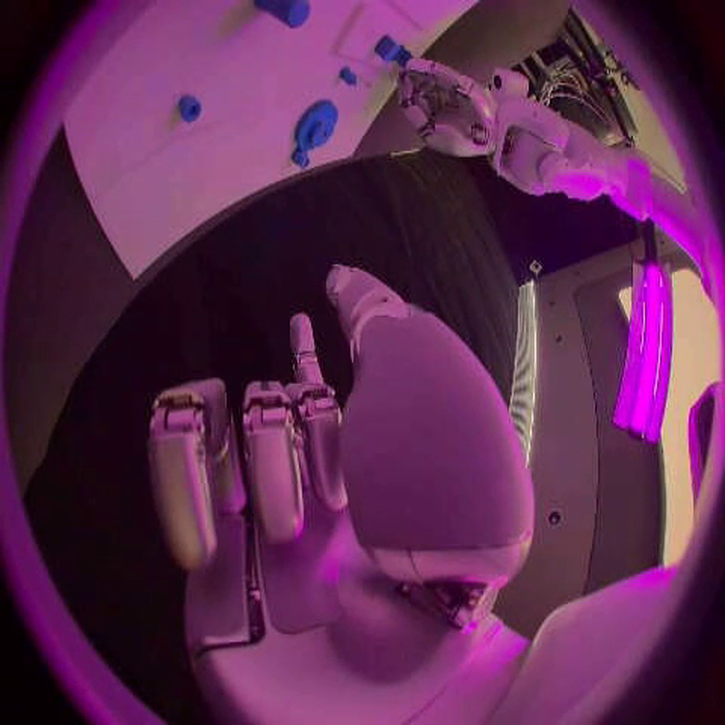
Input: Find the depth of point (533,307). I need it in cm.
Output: 176.3 cm
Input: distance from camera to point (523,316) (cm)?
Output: 178.3 cm
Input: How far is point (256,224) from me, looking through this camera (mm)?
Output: 243 mm
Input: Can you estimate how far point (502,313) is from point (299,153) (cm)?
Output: 181.4 cm
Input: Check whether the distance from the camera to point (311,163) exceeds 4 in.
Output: yes
